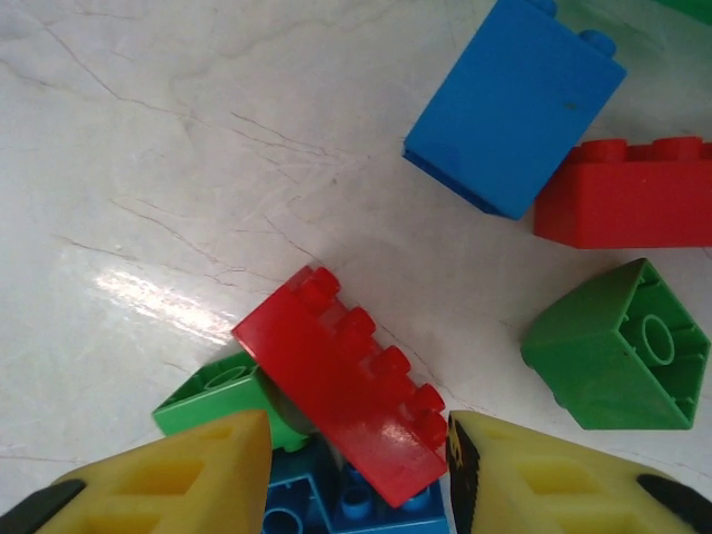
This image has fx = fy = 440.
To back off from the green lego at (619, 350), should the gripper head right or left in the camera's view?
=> left
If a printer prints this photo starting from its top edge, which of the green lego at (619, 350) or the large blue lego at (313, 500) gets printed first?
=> the green lego
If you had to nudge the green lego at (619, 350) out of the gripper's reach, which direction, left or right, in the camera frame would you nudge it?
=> right
